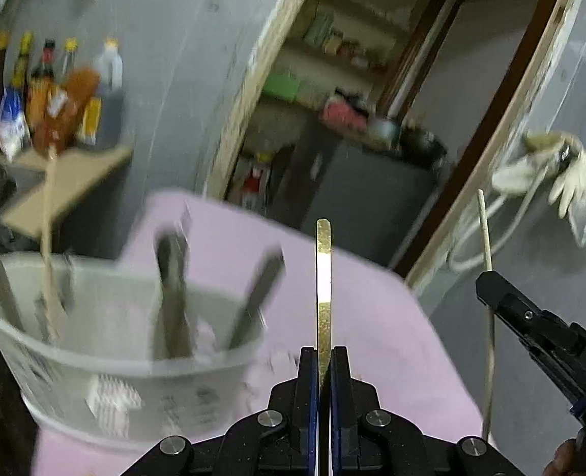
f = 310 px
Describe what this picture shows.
A black gripper with thin metal rods is over a pale surface, with a white container holding utensils on the left and bottles and other blurred items in the background.

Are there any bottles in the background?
Yes, there are some bottles at the upper left.

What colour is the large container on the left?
White

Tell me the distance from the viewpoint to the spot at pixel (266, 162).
~185.7 cm

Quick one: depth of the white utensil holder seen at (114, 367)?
~12.6 cm

